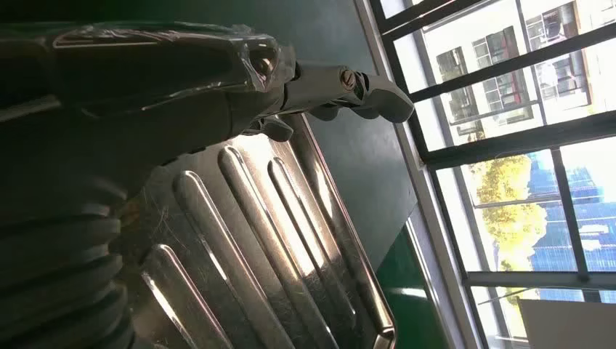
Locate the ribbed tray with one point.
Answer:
[276,248]

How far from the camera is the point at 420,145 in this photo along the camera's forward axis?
6.787 ft
